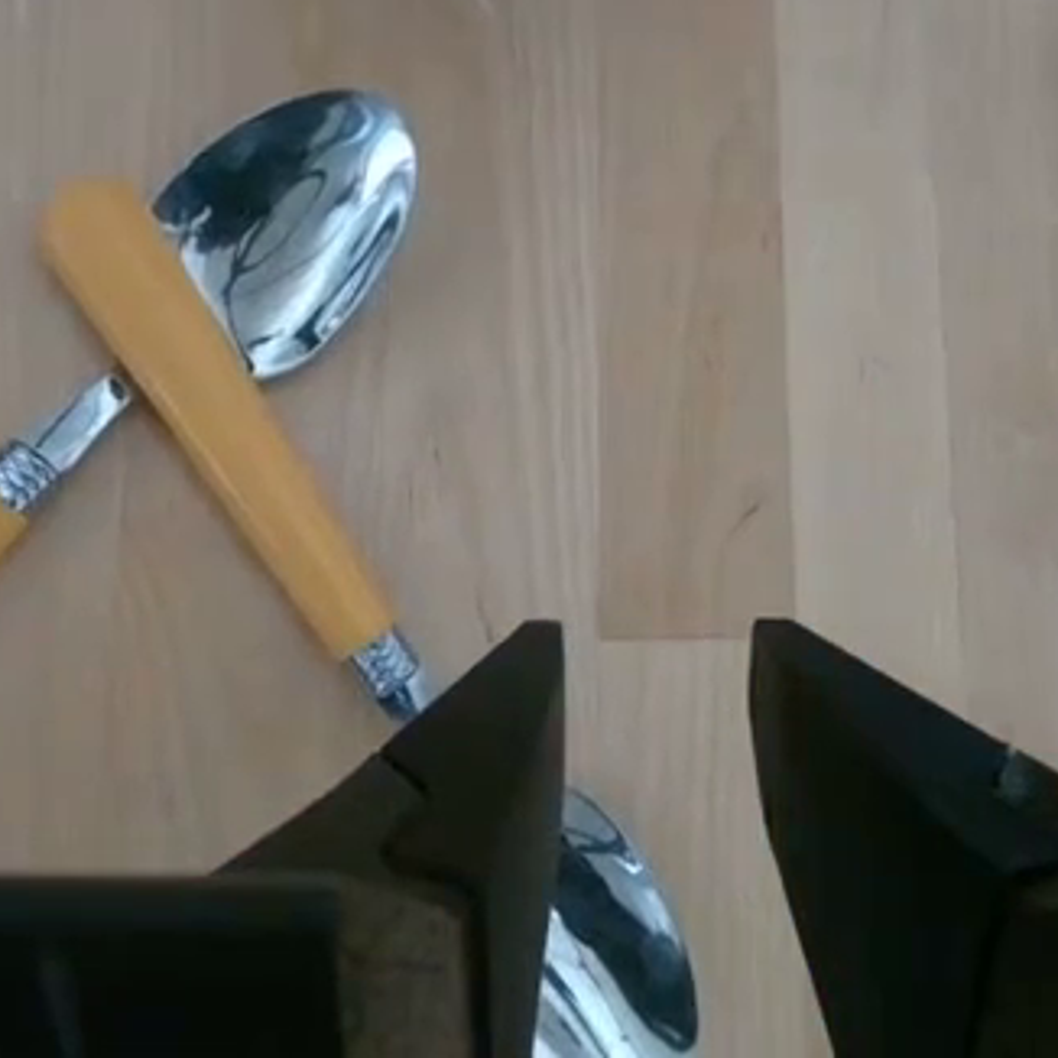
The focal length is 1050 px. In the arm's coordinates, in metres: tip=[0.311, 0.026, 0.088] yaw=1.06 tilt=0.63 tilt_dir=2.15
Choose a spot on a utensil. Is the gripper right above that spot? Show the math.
Utensil: pixel (618, 975)
Spot straight below the gripper: (444, 666)
Offset right in the picture: about 0.028 m
Offset up in the picture: about -0.054 m
Picture right, in the arm's axes = (cos(yaw), sin(yaw)) = (cos(1.06), sin(1.06)) = (0.489, 0.872)
Picture up, in the arm's axes = (-sin(yaw), cos(yaw)) = (-0.872, 0.489)
Move = offset right * picture right + offset up * picture up = 0.028 * (0.489, 0.872) + (-0.054) * (-0.872, 0.489) = (0.061, -0.002) m
New position = tip + move = (0.311, 0.026) + (0.061, -0.002) = (0.372, 0.024) m
Length of the move = sqrt(0.061^2 + (-0.002)^2) = 0.061 m
Lined up (within 0.02 m)? 0.061 >= 0.02, so no
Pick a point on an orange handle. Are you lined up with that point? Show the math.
Orange handle: pixel (118, 267)
Spot straight below the gripper: (444, 666)
Offset right in the picture: about -0.063 m
Offset up in the picture: about 0.068 m
Picture right, in the arm's axes = (cos(yaw), sin(yaw)) = (cos(1.06), sin(1.06)) = (0.489, 0.872)
Picture up, in the arm's axes = (-sin(yaw), cos(yaw)) = (-0.872, 0.489)
Move = offset right * picture right + offset up * picture up = -0.063 * (0.489, 0.872) + 0.068 * (-0.872, 0.489) = (-0.090, -0.022) m
New position = tip + move = (0.311, 0.026) + (-0.090, -0.022) = (0.221, 0.004) m
Length of the move = sqrt((-0.090)^2 + (-0.022)^2) = 0.093 m
Lined up (within 0.02 m)? 0.093 >= 0.02, so no
